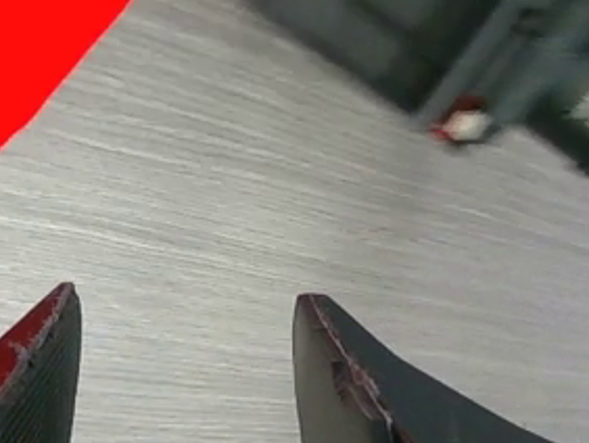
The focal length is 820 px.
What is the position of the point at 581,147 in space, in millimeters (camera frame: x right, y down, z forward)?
(100, -26, 297)

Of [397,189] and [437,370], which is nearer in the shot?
[397,189]

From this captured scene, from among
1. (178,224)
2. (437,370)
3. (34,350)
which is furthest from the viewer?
(437,370)

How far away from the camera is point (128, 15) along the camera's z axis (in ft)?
1.020

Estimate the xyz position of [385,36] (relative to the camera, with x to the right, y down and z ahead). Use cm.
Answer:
(3.1, -6.3, 28.4)

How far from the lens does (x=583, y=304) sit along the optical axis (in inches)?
21.69

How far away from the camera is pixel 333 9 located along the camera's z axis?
0.939 ft

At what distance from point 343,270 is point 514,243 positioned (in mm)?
128

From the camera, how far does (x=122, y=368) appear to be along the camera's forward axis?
0.354 m

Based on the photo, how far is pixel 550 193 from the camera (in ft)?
1.636

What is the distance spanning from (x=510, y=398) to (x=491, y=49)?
31.6 centimetres

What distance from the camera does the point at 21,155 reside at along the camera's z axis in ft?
0.987

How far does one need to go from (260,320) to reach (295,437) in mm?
75

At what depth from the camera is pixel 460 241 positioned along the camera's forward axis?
463 millimetres

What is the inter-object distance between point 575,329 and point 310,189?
0.255 metres

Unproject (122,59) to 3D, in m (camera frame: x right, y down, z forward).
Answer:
(-0.068, -0.063, 0.315)

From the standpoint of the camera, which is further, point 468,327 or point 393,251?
point 468,327

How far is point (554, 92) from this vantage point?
0.285 metres

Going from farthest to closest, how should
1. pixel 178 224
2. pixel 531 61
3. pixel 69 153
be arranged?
pixel 178 224, pixel 69 153, pixel 531 61

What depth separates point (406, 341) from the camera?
1.505 ft

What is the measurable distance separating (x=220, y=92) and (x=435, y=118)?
10.1 cm

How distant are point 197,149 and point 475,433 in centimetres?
27.5

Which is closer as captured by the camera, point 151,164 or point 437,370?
point 151,164
